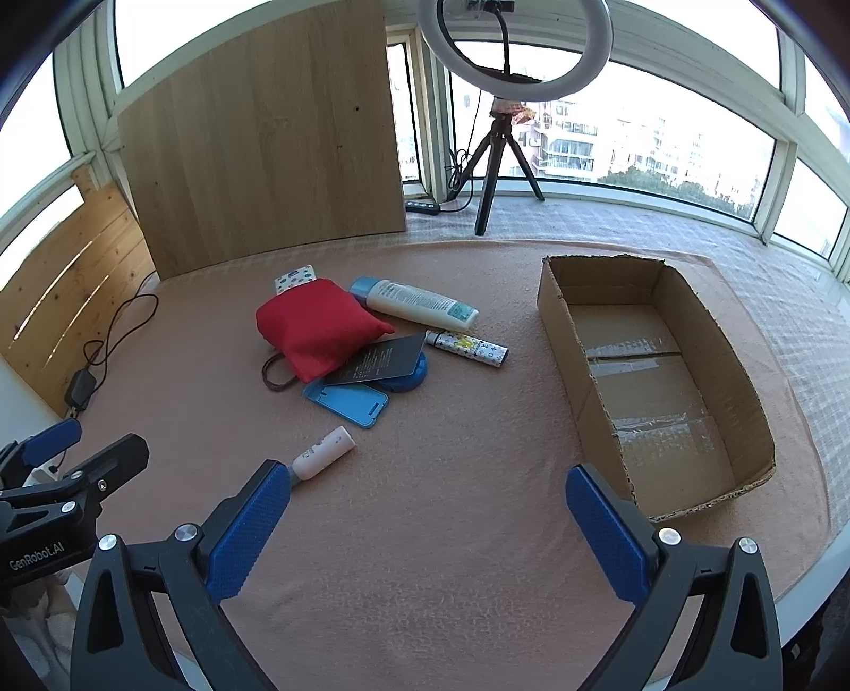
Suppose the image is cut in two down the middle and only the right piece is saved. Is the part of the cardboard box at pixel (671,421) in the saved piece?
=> yes
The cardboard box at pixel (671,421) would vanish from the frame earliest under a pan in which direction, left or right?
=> left
